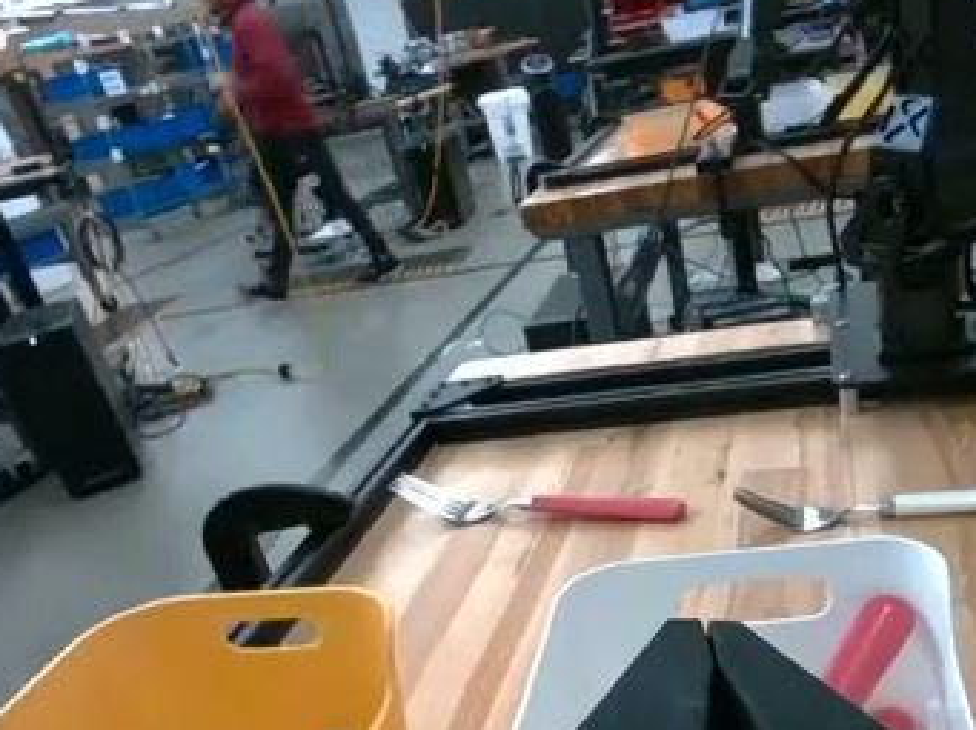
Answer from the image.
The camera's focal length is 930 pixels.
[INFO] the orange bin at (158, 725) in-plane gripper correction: 0.22 meters left / 0.17 meters down
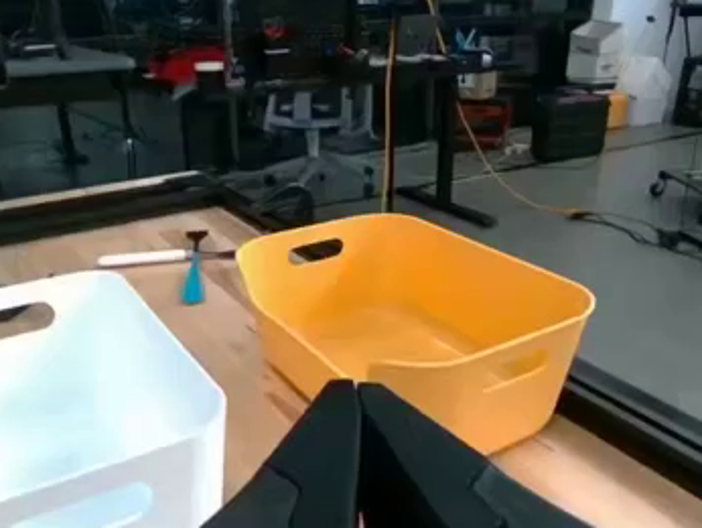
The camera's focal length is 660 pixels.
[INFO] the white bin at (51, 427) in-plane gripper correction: 0.16 meters left / 0.15 meters down
